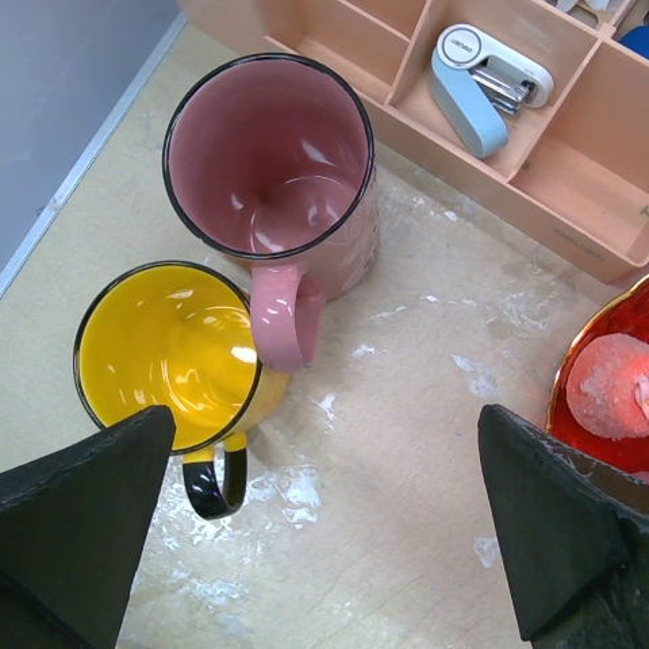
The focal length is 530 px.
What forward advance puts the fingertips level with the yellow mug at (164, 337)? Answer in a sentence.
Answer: The forward distance from the fingertips along the gripper's axis to the yellow mug at (164, 337) is 12.1cm.
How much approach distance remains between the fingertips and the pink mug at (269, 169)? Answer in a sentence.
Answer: The pink mug at (269, 169) lies ahead of the gripper tips, along the gripper axis, by 18.1cm.
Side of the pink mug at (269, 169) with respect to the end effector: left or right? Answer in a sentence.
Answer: For alignment with the pink mug at (269, 169), the direction of travel is left.
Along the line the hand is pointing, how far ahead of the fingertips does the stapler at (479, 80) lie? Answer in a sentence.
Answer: The along-axis distance from the fingertips to the stapler at (479, 80) works out to 20.6cm.
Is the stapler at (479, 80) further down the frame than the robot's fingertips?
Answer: No.
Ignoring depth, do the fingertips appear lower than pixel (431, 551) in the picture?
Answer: No.
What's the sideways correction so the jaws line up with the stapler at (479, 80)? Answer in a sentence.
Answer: In the left-right direction, the stapler at (479, 80) is displaced from the claw by 7.7cm right.
